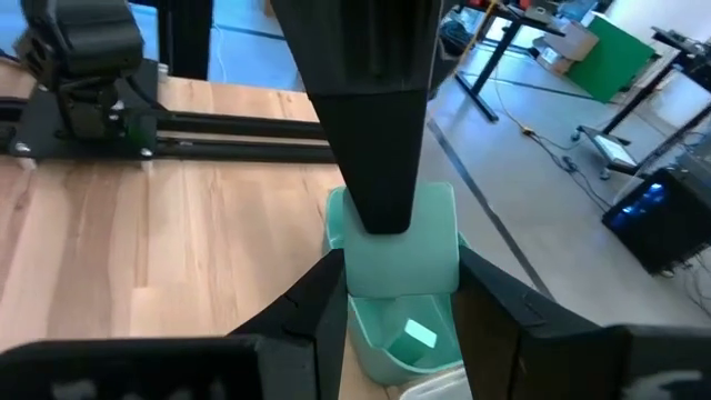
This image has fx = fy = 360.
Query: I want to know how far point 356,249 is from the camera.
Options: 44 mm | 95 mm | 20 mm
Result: 95 mm
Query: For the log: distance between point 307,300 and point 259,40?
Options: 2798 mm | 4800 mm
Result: 2798 mm
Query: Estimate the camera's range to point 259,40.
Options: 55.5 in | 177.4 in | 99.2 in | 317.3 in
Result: 99.2 in
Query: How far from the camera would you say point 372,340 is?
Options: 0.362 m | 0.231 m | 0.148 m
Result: 0.362 m
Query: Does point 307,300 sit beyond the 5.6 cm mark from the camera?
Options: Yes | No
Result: Yes
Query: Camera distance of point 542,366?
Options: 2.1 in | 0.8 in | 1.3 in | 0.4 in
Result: 2.1 in
